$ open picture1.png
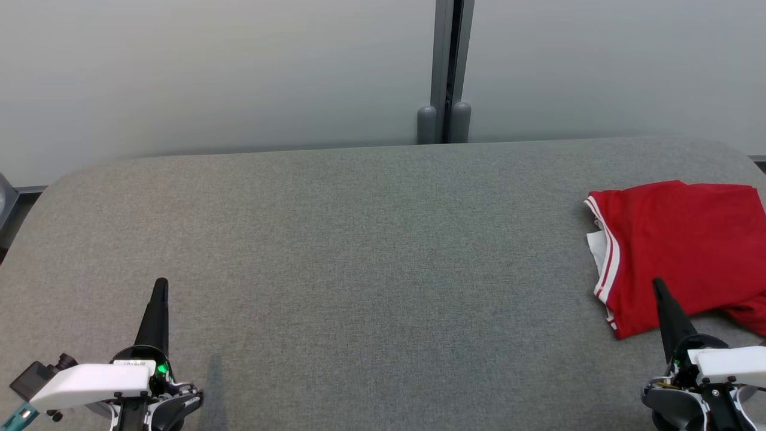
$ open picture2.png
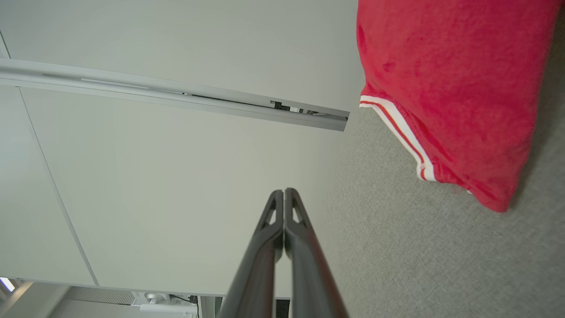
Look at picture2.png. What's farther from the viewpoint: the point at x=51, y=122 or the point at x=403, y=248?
It's the point at x=51, y=122.

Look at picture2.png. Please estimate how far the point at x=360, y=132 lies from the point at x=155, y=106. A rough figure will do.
They're about 621 millimetres apart.

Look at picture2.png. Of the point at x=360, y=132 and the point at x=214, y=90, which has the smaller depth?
the point at x=360, y=132

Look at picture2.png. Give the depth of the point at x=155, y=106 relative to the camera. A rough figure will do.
Maybe 654 millimetres.

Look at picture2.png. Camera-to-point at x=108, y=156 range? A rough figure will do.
718 millimetres or so.

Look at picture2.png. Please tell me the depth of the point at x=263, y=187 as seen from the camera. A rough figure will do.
783 millimetres from the camera.

